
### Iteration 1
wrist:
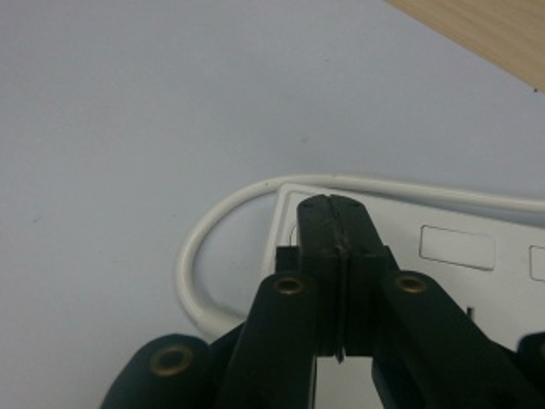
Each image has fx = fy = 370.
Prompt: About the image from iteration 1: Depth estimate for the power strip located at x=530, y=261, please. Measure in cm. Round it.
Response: 14 cm

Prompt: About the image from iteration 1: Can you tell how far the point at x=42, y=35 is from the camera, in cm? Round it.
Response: 24 cm


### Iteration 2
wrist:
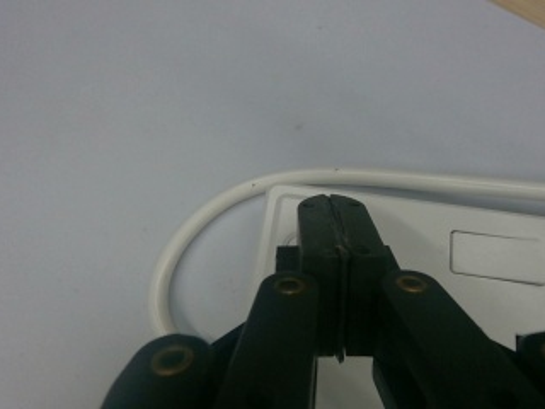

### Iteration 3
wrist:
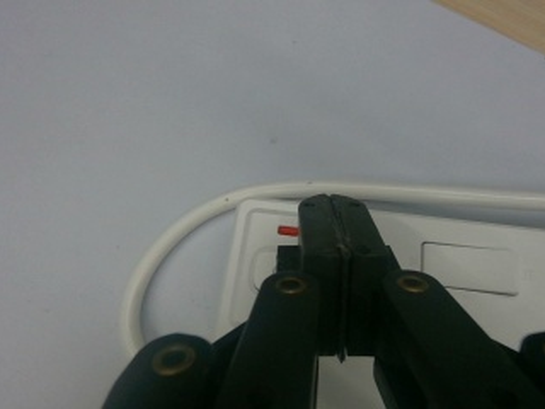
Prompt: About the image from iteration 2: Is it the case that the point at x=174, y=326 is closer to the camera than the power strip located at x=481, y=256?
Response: nope

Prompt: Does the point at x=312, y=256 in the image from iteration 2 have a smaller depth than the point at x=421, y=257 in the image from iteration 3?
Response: yep

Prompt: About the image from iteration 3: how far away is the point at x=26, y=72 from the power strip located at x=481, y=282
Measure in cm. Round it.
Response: 23 cm

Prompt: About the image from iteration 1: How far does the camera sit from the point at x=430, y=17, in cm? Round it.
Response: 25 cm

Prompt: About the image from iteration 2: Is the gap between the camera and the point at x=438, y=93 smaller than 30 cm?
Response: yep

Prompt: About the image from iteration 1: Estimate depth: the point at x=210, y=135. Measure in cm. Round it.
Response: 20 cm

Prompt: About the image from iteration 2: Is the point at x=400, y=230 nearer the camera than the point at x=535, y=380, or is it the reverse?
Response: the point at x=535, y=380

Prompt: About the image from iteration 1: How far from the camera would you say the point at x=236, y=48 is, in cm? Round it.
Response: 22 cm

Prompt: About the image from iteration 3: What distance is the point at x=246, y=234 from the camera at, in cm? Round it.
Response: 12 cm

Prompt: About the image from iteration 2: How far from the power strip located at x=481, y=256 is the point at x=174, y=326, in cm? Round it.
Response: 11 cm

